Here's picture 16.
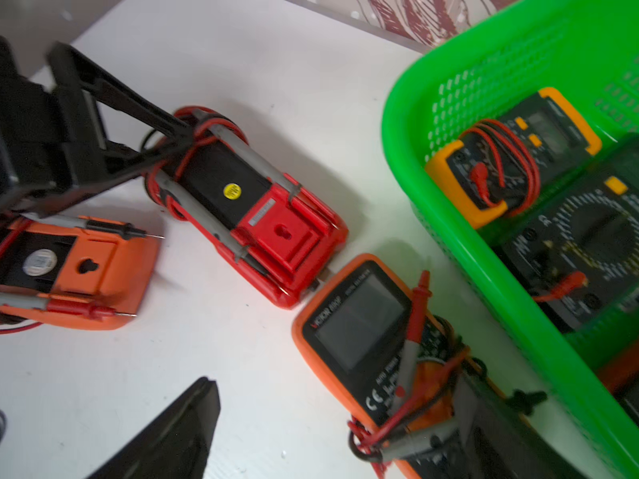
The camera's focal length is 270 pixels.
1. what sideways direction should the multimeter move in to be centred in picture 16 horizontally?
left
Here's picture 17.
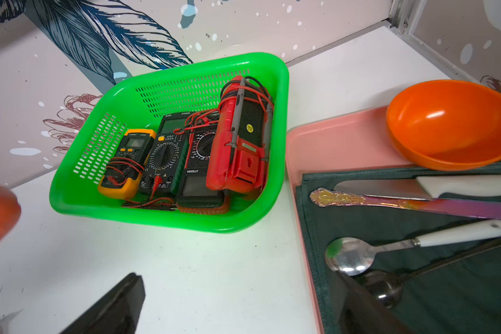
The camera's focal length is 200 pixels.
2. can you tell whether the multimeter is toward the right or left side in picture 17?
left
